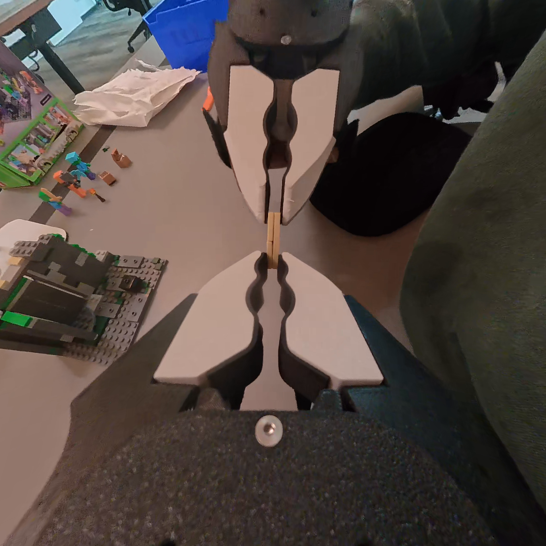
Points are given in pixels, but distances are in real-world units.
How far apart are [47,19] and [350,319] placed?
7.858ft

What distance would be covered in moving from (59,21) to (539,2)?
6.232 metres

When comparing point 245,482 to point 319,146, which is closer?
point 245,482

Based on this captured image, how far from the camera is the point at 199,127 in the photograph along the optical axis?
16.19 inches

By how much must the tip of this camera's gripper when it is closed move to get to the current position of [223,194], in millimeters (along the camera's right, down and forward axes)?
(-68, -100, 177)

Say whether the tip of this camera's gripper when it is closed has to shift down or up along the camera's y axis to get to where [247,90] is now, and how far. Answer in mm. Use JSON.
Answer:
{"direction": "up", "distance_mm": 97}

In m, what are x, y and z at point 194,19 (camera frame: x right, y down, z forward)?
(-0.151, -0.488, 0.441)

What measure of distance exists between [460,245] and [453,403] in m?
0.104

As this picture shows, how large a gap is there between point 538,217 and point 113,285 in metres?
0.370

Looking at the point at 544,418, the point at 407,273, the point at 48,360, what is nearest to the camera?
the point at 544,418

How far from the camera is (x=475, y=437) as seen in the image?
0.138 meters

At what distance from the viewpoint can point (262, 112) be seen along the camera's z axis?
0.434 ft

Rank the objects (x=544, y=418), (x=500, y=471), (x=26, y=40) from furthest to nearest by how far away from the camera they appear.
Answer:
(x=26, y=40) → (x=500, y=471) → (x=544, y=418)

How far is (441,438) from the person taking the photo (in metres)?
0.052

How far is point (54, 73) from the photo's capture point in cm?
299.7

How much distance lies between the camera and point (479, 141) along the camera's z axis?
0.153 meters

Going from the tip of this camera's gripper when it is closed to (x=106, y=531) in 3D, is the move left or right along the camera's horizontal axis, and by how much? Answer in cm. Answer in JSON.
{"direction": "left", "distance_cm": 2.5}

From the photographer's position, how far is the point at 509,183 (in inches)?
5.22

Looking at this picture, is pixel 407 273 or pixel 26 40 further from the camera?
pixel 26 40

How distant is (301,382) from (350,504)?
0.103ft

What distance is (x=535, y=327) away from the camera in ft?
0.349

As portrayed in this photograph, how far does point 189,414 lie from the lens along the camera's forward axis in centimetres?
5.2

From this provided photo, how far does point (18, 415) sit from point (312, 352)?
0.342 meters

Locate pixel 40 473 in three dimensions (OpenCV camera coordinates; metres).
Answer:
(-0.209, 0.180, 0.206)

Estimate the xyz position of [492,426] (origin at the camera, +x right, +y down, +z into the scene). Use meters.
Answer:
(0.126, 0.088, 0.132)

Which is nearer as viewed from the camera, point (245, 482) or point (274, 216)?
point (245, 482)

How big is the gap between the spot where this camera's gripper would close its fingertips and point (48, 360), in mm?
296
